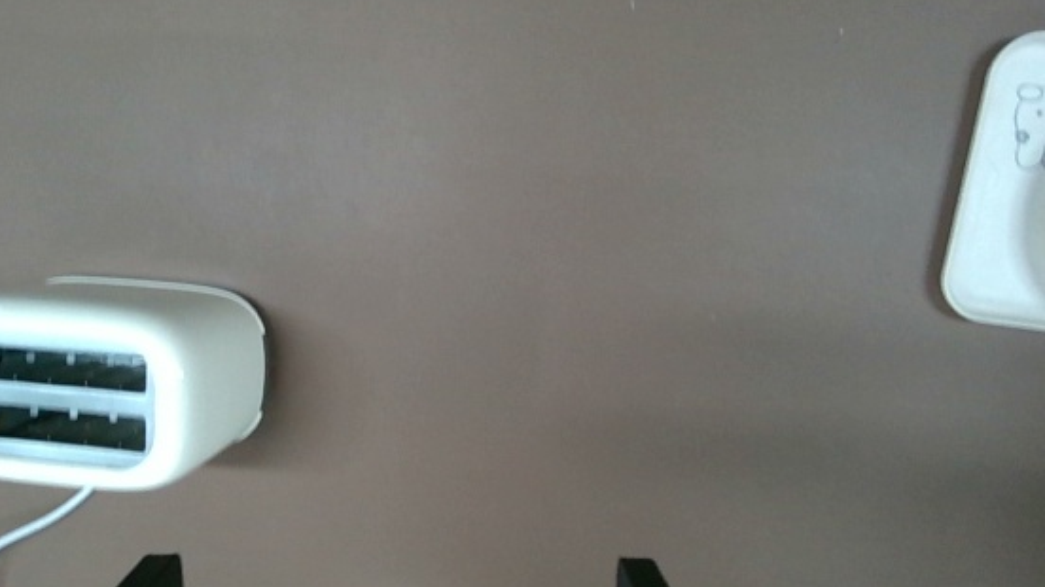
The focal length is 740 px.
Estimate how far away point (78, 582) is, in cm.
69.3
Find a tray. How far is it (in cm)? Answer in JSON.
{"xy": [998, 220], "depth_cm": 57.1}
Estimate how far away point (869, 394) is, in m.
0.601
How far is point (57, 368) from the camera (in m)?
0.532
